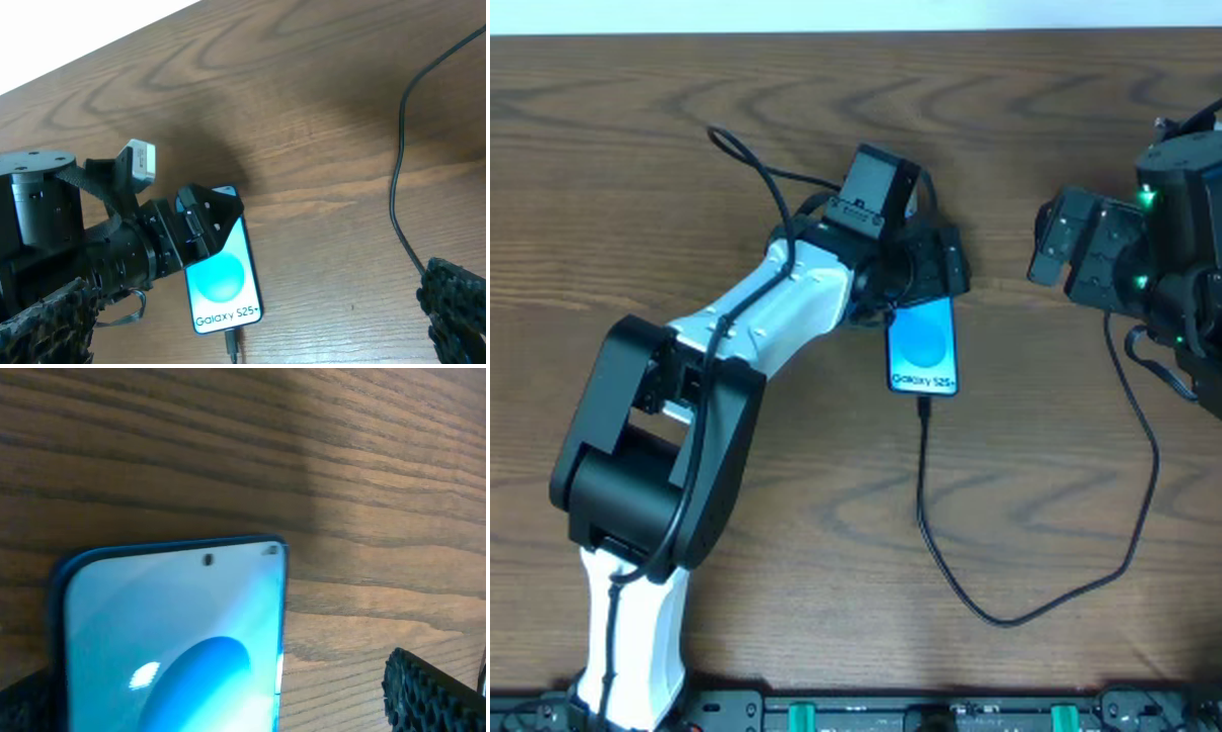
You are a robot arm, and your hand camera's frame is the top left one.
(1) what is distance between the point at (x=458, y=152) and the phone at (x=220, y=278)
Solution: I get 28.5 cm.
(2) From where this photo was taken, how far away is the point at (x=343, y=246)?
Solution: Looks like 34.5 cm.
(3) Hey, which is nearer the camera, the point at (x=250, y=32) or the phone at (x=220, y=278)?
Solution: That would be the phone at (x=220, y=278).
